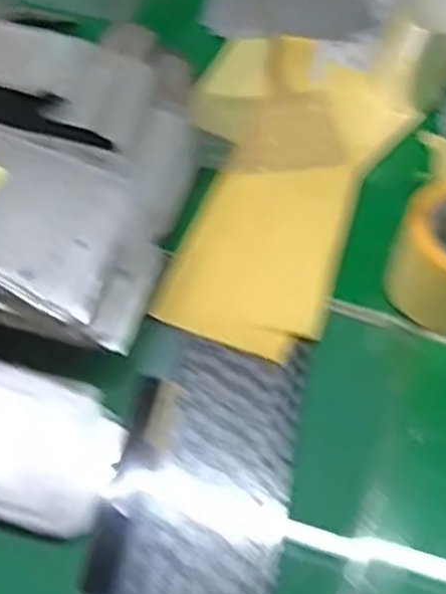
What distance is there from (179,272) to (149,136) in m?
0.141

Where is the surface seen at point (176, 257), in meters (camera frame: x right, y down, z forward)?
(-0.047, -0.039, 0.775)

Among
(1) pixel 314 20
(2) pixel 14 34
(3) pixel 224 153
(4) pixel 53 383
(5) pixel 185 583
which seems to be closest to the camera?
(5) pixel 185 583

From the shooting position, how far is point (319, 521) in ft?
2.153

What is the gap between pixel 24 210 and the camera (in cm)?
63.7

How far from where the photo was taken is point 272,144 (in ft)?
2.815

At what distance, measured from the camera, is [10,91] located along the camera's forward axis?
72.1 cm

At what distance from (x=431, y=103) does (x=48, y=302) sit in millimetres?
536

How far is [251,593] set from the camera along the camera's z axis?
62.1cm

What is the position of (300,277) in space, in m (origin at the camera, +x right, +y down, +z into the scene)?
(0.078, -0.018, 0.770)

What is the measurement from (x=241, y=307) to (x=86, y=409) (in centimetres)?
18.1

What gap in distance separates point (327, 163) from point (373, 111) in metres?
0.097

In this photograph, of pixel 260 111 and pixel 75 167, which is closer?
pixel 75 167

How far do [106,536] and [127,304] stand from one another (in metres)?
0.199

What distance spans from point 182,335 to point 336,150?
0.293 metres

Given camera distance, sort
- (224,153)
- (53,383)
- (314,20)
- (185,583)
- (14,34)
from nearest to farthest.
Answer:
1. (185,583)
2. (53,383)
3. (14,34)
4. (224,153)
5. (314,20)

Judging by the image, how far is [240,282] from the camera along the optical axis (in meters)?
0.769

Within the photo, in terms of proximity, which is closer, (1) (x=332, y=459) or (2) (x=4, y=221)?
(2) (x=4, y=221)

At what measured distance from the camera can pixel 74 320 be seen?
0.621 metres

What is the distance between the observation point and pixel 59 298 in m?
0.616

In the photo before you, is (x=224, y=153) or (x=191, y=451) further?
(x=224, y=153)

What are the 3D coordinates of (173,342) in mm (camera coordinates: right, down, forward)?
(-48, 44, 736)

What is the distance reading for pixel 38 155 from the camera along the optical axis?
66.4 cm
